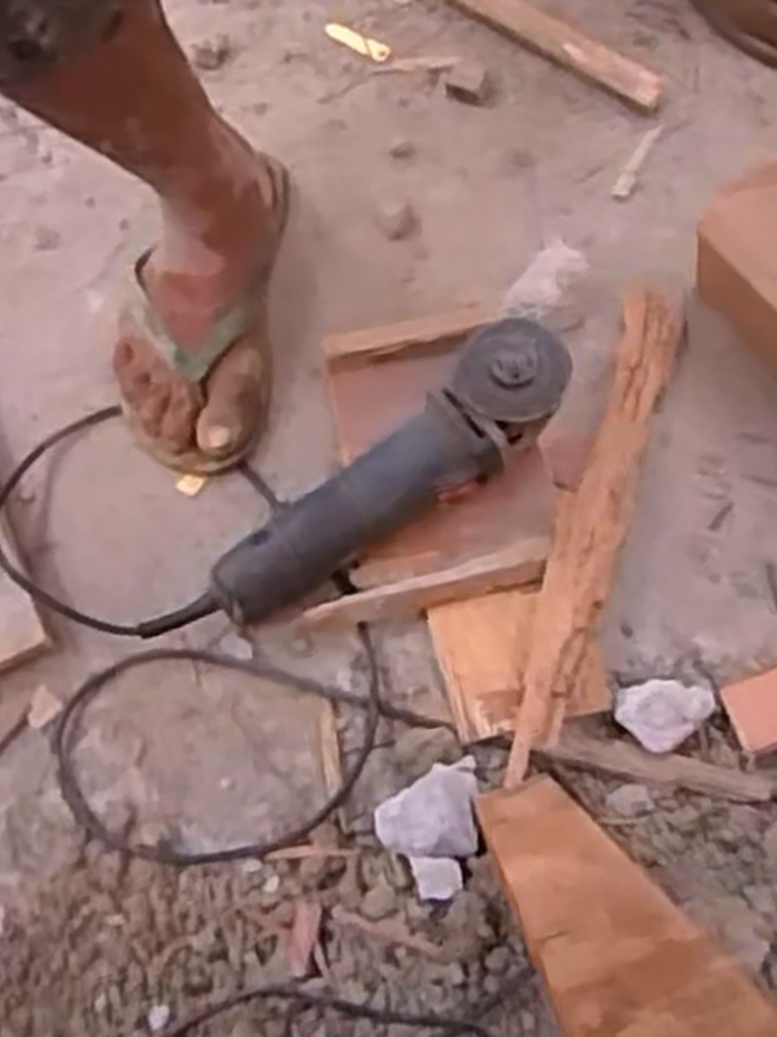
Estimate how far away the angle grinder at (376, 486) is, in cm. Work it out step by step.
Endpoints: (238, 622), (560, 336)
Actual size: about 28.9 cm
Size in pixels = sqrt((560 - 238)^2 + (622 - 336)^2) = 431 px
Focal length: about 1210 px
Distance from the camera = focal length * actual size / size in pixels = 1210 * 28.9 / 431 = 81.1 cm
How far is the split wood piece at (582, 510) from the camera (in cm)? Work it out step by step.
Endpoints: (660, 290), (514, 787)
Actual size: about 36.1 cm
Size in pixels = sqrt((660 - 514)^2 + (787 - 290)^2) = 518 px
Distance from the camera = focal length * actual size / size in pixels = 1210 * 36.1 / 518 = 84.3 cm
